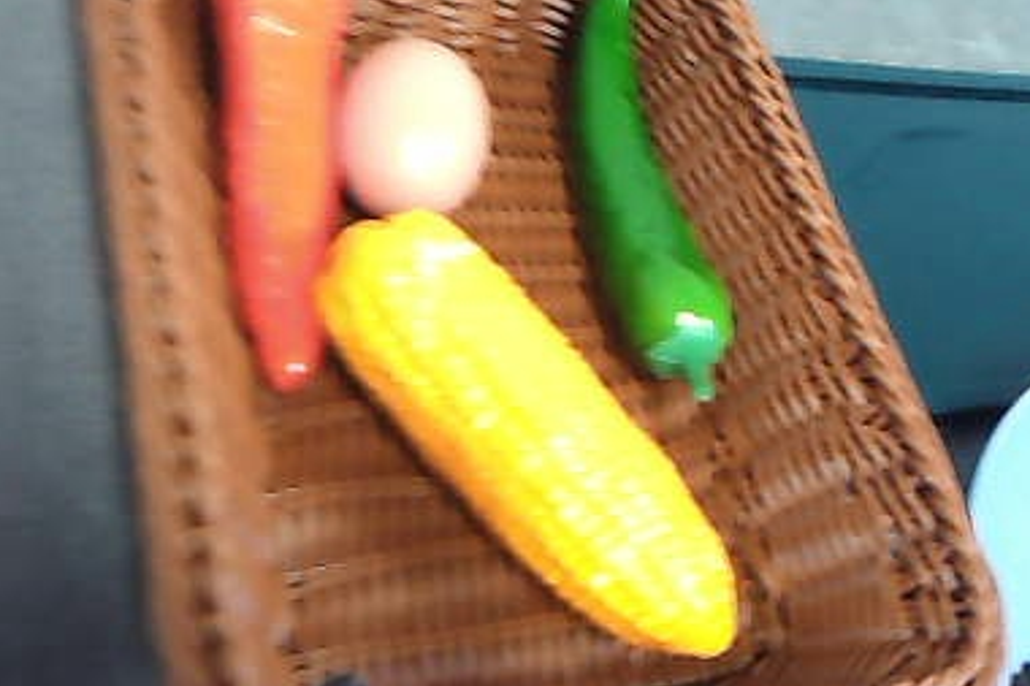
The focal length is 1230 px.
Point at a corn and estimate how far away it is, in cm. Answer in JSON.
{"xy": [524, 432], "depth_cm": 29.6}
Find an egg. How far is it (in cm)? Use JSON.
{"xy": [416, 126], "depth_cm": 34.2}
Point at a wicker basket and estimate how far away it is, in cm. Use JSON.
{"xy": [215, 600], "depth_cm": 23.8}
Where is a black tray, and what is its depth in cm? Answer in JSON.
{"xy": [1025, 218], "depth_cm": 51.4}
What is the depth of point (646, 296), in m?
0.352
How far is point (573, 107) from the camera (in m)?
0.402
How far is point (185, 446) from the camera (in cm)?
25.0
